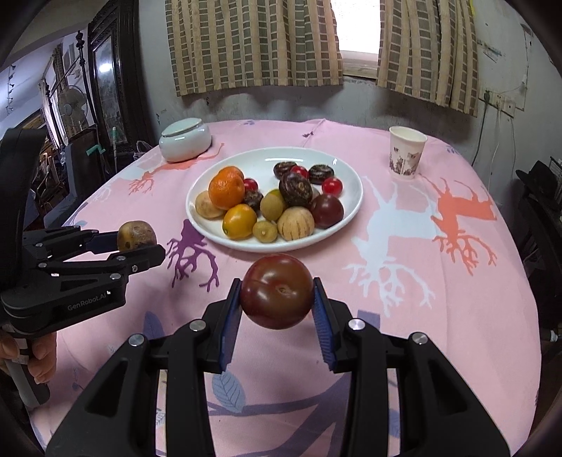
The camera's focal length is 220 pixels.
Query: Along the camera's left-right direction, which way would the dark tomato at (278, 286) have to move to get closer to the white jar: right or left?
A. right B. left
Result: B
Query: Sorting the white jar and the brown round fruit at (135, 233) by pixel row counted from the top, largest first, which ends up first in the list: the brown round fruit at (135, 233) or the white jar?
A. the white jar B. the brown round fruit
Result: B
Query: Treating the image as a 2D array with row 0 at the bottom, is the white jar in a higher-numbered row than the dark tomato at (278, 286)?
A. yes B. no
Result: A
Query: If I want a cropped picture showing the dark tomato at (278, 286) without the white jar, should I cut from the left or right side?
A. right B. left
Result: B
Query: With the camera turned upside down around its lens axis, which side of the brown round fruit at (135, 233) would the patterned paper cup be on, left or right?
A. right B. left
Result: B
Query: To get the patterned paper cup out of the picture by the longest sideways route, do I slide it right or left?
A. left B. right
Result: A
